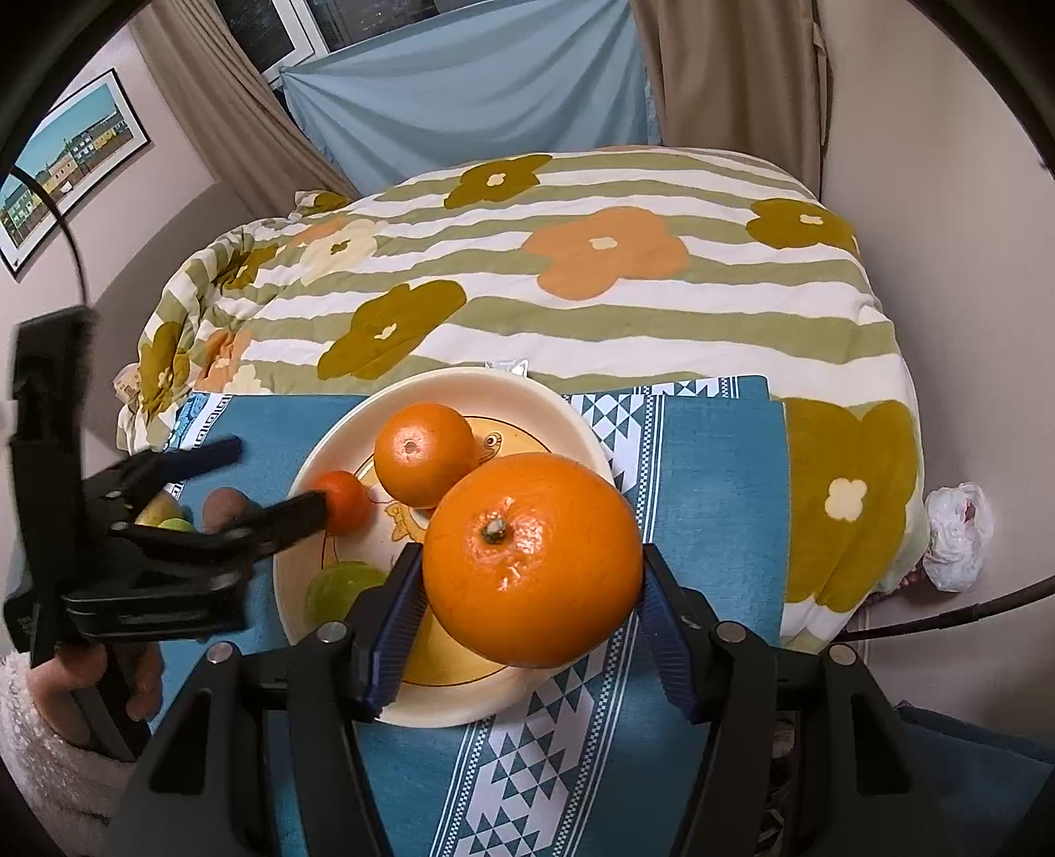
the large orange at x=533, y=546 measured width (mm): 55
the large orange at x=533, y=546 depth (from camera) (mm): 87
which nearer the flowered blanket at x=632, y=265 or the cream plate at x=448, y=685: cream plate
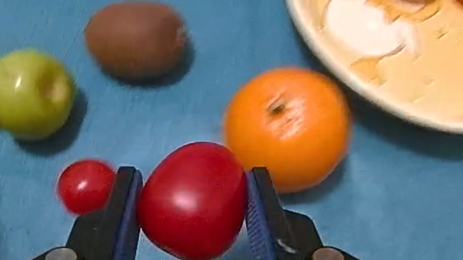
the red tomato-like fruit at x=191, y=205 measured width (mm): 29
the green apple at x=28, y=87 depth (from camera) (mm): 209
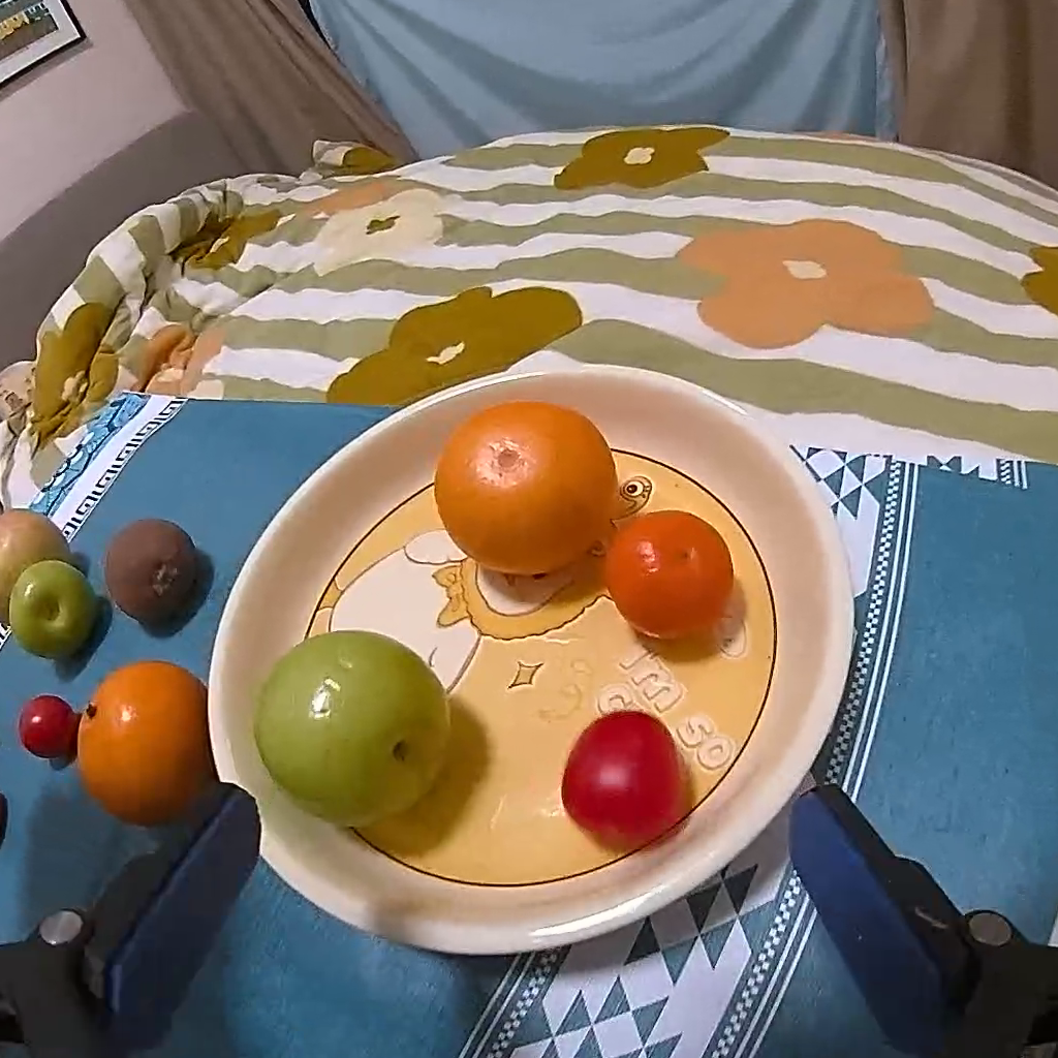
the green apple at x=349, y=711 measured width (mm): 52
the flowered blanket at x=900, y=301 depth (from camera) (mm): 507
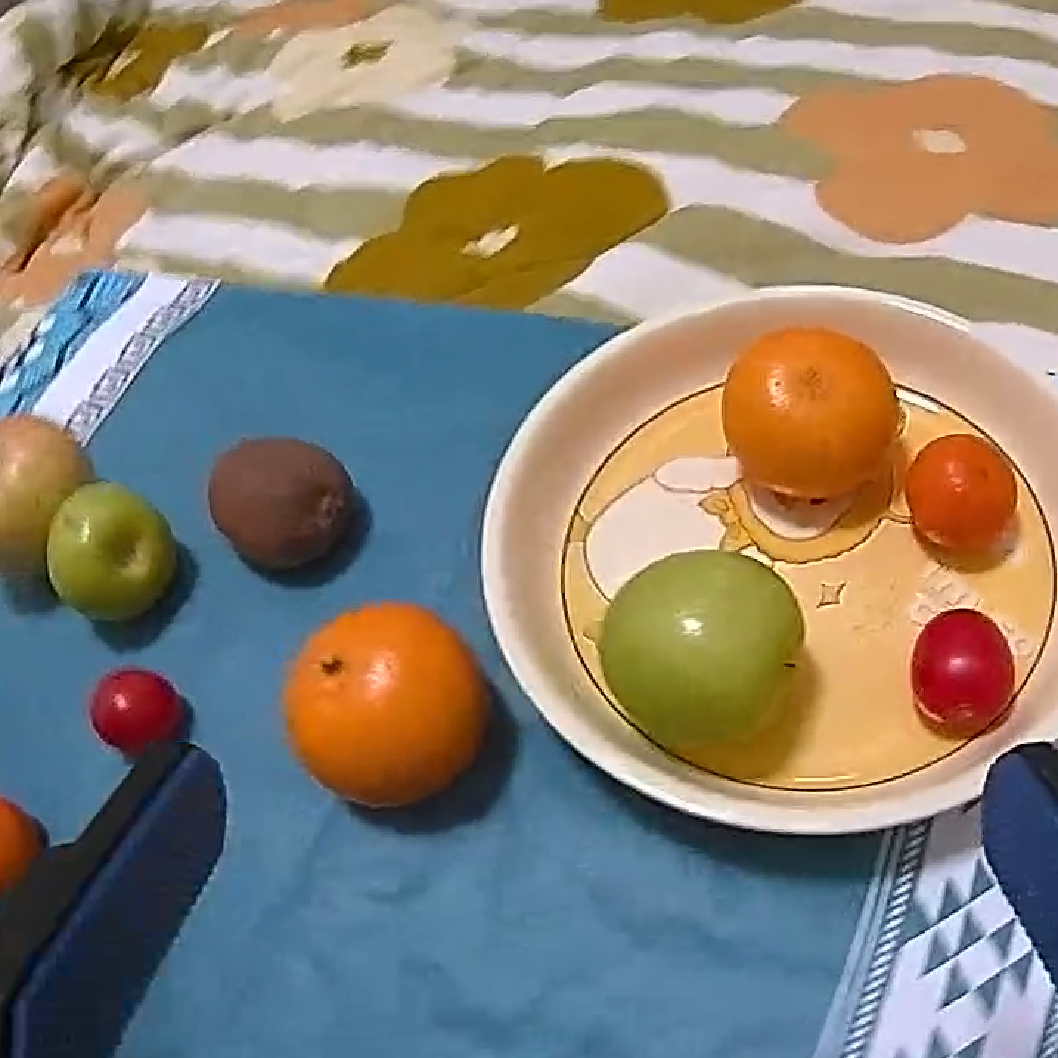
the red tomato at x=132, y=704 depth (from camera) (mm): 276
